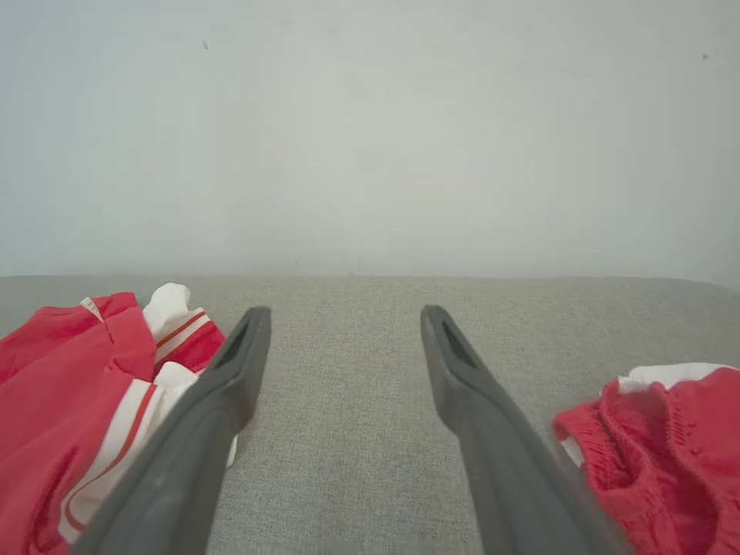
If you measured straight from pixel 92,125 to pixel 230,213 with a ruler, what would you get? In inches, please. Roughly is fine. 9
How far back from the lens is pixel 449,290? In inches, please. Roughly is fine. 16
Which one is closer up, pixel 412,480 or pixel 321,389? pixel 412,480
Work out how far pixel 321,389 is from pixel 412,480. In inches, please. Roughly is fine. 4
